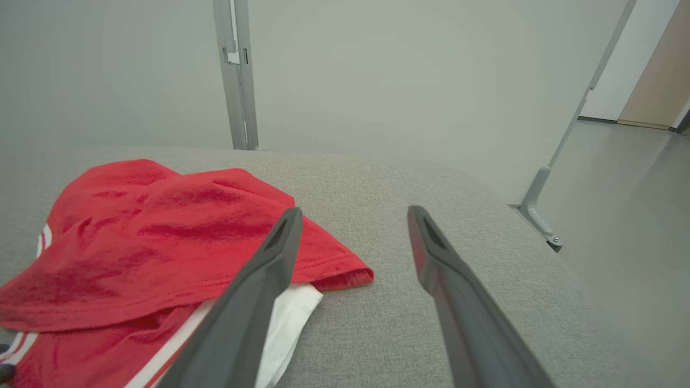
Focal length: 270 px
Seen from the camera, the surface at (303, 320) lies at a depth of 192 millimetres.
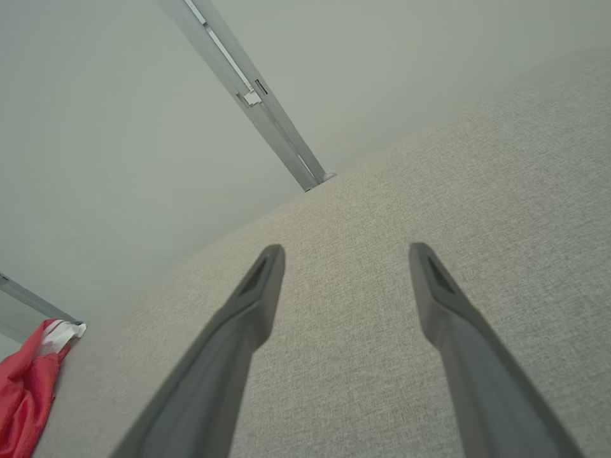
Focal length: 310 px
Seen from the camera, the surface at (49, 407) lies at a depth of 444 millimetres.
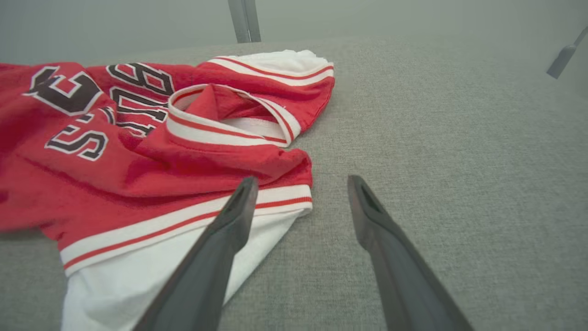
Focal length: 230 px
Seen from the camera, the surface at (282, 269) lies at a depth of 133 millimetres.
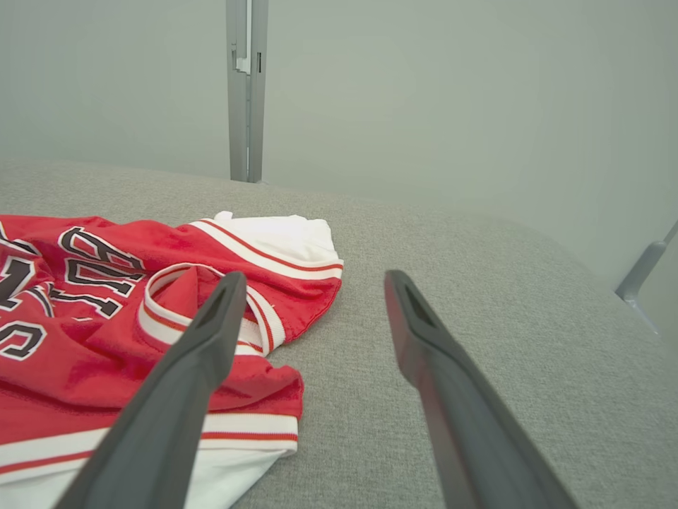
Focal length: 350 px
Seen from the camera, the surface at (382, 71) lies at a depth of 610 millimetres.
